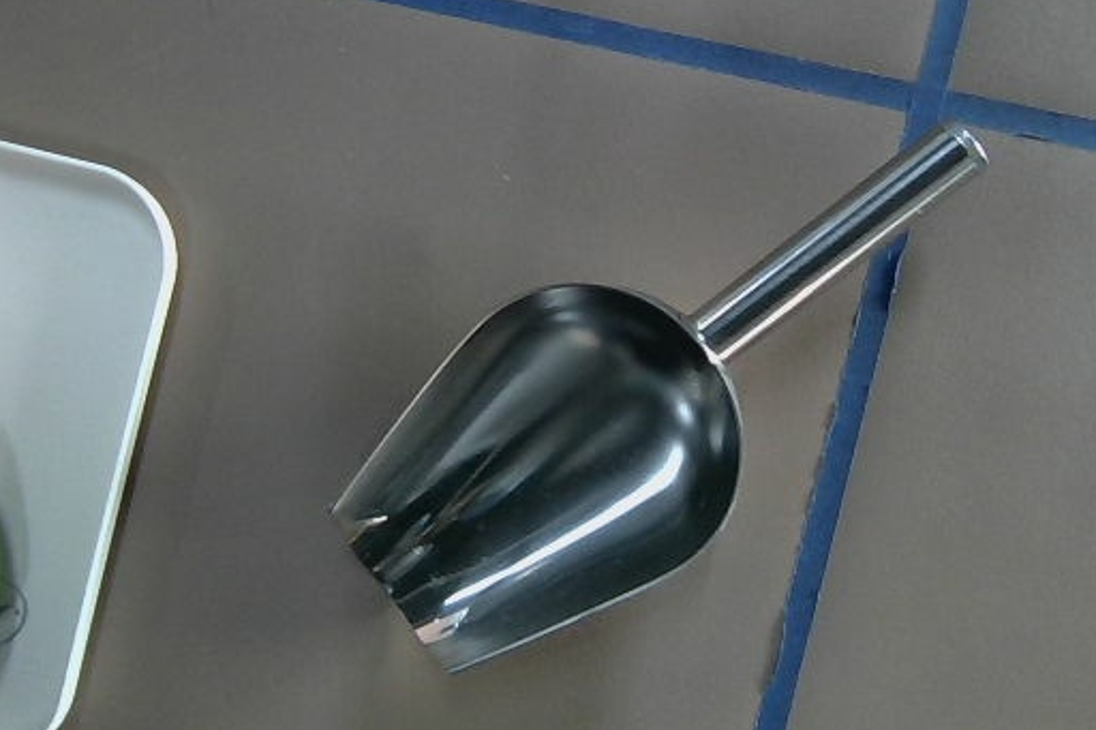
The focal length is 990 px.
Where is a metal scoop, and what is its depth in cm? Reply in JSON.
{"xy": [561, 465], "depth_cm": 31.5}
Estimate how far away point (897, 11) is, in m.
0.334
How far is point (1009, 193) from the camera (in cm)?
32.9
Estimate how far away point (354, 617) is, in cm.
35.5
